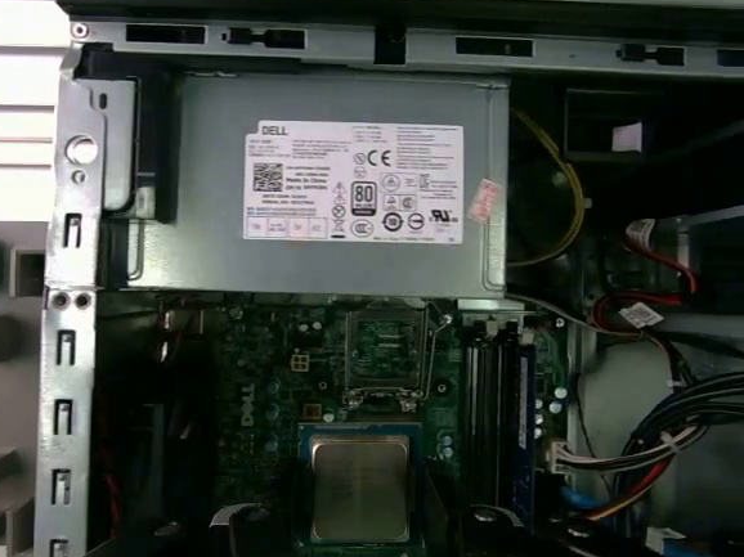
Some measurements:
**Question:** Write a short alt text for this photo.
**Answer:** The inside of an open desktop computer, with a metal processor chip held in front of its circuit board.

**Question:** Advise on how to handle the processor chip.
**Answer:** Hold it by its edges only.

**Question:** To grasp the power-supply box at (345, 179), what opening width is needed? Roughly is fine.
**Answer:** Approx. 3 in

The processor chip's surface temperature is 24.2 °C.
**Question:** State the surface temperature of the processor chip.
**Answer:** The processor chip's surface temperature is 24.2 °C.

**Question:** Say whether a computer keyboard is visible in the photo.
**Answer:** No, there isn't one.

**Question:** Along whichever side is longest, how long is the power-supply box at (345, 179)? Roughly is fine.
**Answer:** Approx. 5 in

